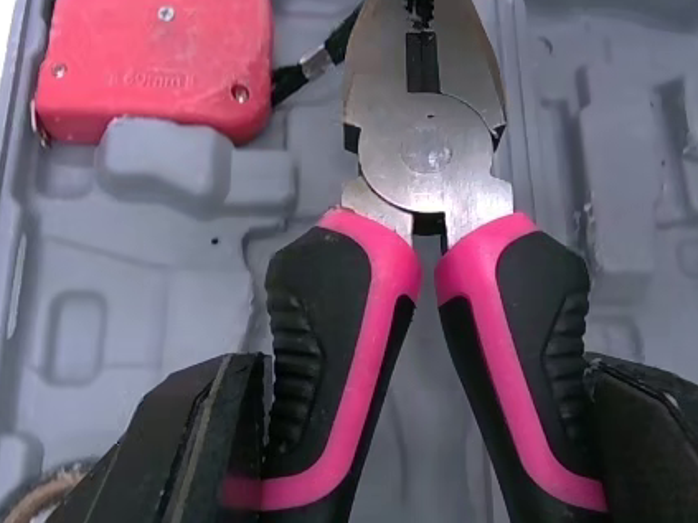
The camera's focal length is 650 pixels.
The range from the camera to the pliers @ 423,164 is 4.1 in.
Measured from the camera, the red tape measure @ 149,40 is 6.6 in away.
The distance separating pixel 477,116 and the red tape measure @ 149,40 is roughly 3.9 in.
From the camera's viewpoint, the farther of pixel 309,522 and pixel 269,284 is pixel 269,284.
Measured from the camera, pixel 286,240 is 6.7 in away.
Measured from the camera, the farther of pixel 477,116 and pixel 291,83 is pixel 291,83.
